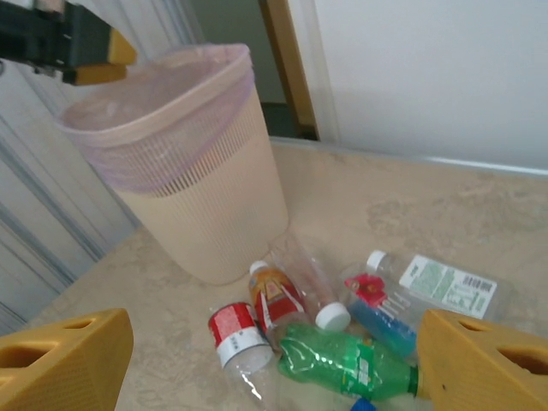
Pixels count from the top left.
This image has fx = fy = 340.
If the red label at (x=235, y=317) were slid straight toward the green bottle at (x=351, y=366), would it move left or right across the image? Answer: Right.
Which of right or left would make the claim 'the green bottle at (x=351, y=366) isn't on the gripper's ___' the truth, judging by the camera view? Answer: Left.
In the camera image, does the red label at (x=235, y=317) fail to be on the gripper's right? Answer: Yes.
